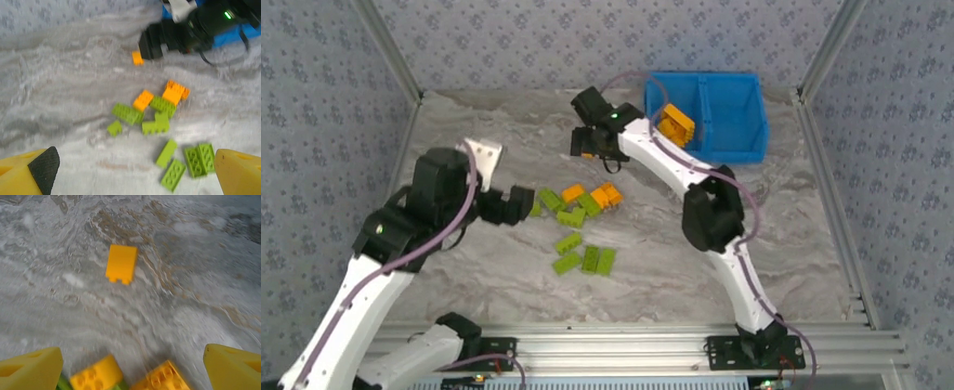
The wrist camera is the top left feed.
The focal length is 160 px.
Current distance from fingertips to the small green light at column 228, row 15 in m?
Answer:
Around 0.209 m.
